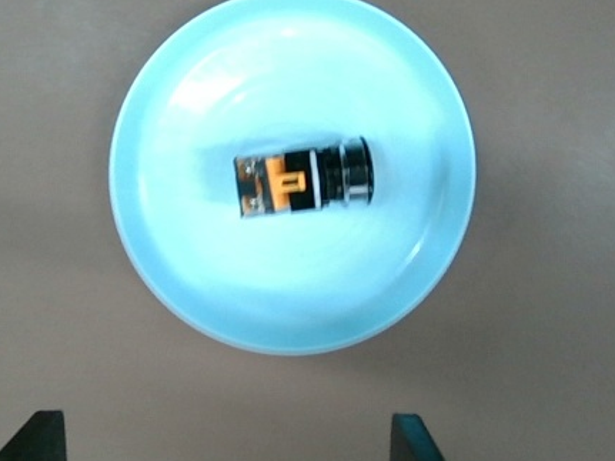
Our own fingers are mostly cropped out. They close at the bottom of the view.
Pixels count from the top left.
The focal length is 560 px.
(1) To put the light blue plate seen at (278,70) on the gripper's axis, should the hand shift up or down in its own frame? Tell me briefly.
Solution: Shift up.
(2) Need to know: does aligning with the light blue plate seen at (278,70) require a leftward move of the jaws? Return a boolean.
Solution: false
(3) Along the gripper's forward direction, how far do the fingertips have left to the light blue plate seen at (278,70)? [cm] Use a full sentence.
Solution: Measured along the approach axis, the fingertips are short of the light blue plate seen at (278,70) by 13 centimeters.
